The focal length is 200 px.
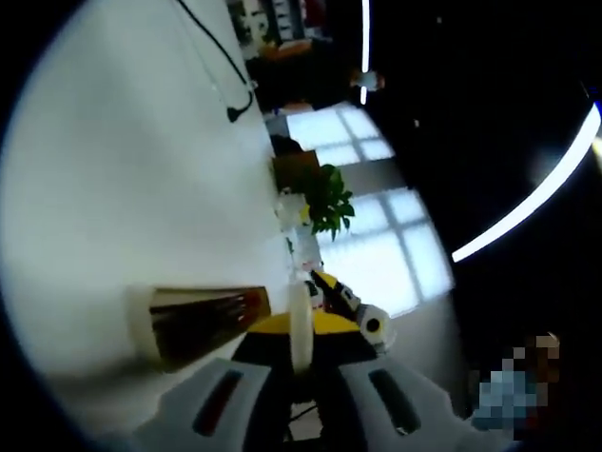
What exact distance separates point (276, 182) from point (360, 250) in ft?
6.227

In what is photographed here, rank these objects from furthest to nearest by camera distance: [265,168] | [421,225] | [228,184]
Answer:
1. [421,225]
2. [265,168]
3. [228,184]

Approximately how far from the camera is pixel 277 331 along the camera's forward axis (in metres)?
0.088

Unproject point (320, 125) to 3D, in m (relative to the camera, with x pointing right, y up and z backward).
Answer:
(0.366, 1.981, -3.566)

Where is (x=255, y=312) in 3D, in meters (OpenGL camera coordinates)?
(-0.063, -0.118, -0.251)

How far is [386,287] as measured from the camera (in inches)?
92.59

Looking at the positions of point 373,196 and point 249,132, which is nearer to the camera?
point 249,132

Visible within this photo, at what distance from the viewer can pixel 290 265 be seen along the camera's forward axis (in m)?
0.854

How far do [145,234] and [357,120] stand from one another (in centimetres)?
424.9

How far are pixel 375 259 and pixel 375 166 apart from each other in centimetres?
156.5

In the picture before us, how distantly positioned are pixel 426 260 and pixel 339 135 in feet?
8.628

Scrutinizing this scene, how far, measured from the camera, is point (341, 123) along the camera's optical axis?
3548 mm

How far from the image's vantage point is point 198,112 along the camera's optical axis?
8.53 inches

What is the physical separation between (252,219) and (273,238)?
21.6cm

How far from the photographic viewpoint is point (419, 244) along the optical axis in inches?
98.82

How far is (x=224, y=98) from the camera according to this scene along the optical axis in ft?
1.125

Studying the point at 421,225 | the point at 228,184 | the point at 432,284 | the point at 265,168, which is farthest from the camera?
the point at 421,225

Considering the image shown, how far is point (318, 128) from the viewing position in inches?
138.87

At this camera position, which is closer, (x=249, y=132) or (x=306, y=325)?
(x=306, y=325)

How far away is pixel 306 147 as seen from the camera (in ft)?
11.076

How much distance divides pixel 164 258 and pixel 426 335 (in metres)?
2.996

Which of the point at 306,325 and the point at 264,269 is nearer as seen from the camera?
the point at 306,325

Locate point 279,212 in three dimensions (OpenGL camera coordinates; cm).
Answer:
(-8.7, 5.3, -79.2)
